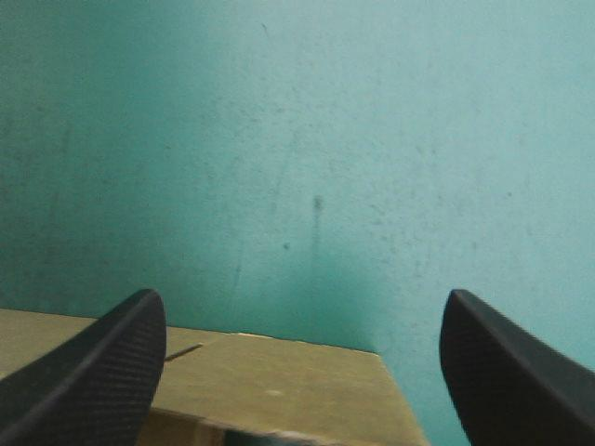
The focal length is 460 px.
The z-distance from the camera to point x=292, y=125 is 34.2 centimetres.
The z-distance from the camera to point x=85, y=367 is 8.2 centimetres.
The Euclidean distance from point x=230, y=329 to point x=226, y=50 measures 20.8 centimetres.
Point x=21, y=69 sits 35.8 centimetres from the camera.
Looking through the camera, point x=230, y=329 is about 32.1 centimetres away.
